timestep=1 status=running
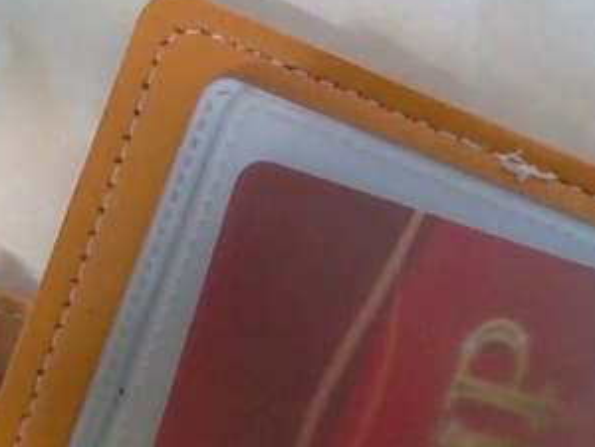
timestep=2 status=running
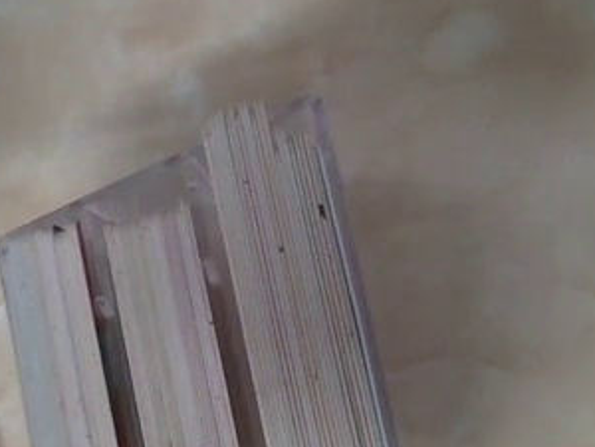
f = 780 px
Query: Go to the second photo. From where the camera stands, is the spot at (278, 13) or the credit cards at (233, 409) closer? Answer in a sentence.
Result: The credit cards at (233, 409) are nearer the lens.
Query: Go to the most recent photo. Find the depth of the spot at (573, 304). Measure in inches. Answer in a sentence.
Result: The spot at (573, 304) sits about 7.3 inches away.
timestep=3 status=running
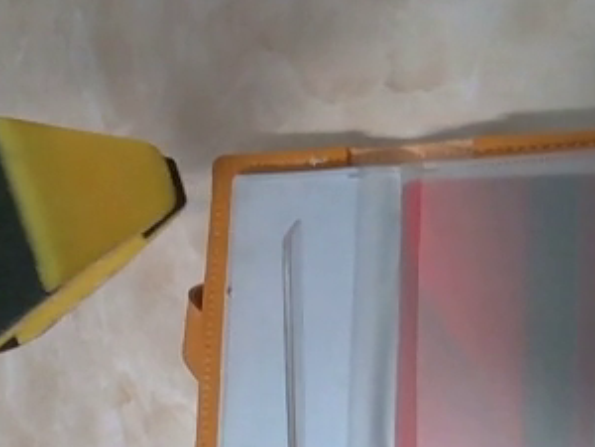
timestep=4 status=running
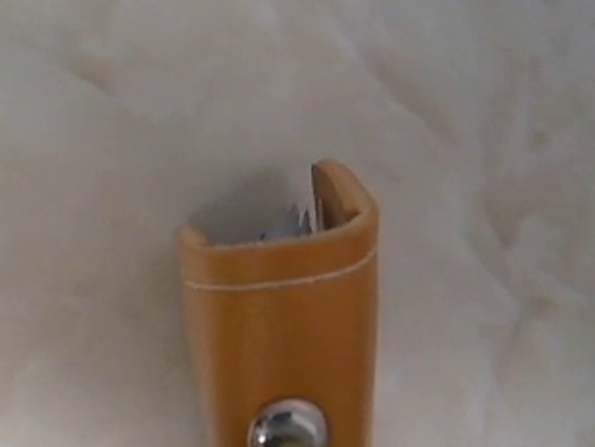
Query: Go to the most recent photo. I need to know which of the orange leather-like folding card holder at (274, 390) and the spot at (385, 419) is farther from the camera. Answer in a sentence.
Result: I think the spot at (385, 419).
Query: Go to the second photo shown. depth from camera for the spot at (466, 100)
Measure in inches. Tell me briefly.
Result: Roughly 7.9 inches.
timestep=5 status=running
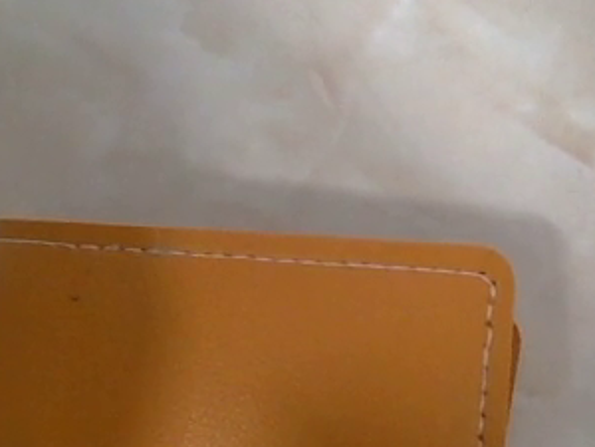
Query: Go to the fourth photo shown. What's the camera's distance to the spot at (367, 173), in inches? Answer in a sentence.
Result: It's about 5.9 inches away.
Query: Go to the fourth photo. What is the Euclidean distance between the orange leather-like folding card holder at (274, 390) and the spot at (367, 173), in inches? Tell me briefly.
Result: Close to 3.6 inches.
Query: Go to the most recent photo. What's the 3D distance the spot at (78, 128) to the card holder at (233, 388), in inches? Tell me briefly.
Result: Just about 2.0 inches.
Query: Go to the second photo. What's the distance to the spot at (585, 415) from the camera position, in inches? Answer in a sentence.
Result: The depth is 7.1 inches.
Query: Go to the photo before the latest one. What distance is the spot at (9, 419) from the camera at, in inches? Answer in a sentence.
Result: The camera is 5.1 inches from the spot at (9, 419).
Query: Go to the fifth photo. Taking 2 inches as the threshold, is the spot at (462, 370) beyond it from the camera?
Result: yes
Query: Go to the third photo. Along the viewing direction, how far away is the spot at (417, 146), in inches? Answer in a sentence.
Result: The camera is 8.1 inches from the spot at (417, 146).
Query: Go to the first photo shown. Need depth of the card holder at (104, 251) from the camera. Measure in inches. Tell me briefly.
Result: Close to 3.4 inches.
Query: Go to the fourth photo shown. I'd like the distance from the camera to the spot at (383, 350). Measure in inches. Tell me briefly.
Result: 6.1 inches.
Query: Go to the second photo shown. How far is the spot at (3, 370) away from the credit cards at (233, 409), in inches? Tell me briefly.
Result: Around 5.5 inches.
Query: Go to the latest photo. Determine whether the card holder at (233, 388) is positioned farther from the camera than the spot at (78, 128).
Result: no
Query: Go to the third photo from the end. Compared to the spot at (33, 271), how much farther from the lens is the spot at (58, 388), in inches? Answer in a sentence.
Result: The spot at (58, 388) sits 8.4 inches further back.
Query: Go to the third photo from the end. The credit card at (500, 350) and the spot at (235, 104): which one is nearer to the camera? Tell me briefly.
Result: Going with the credit card at (500, 350).
